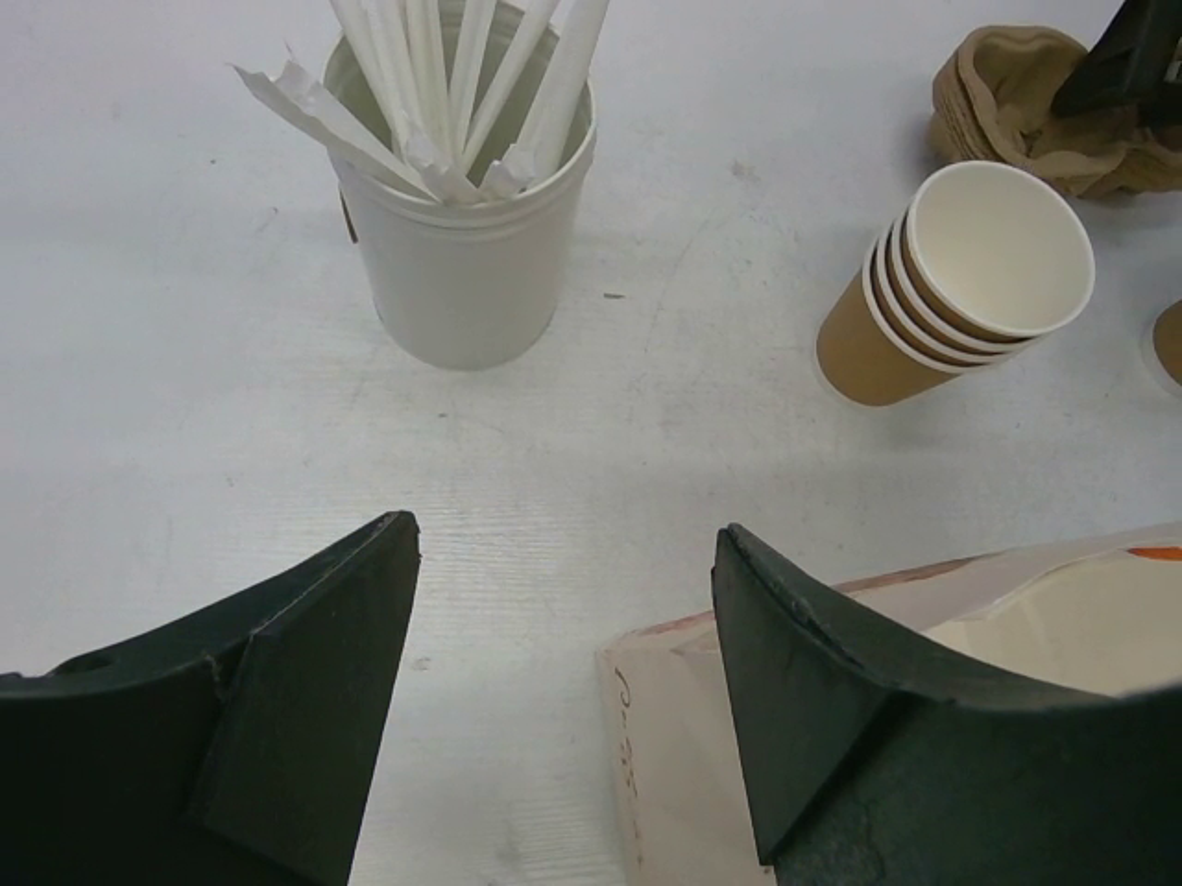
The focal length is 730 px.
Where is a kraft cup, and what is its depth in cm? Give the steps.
Pixel: (1000, 259)
Endpoints: (926, 181), (1067, 322)
Size in the image = √((1067 − 926)² + (322 − 181)²) = 199 px
Real size ≈ 8.7 cm
Depth = focal length × real size ÷ size in the image = 730 × 8.7 ÷ 199 = 31.9 cm
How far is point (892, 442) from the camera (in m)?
0.428
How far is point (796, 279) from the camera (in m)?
0.452
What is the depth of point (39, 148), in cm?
41.1
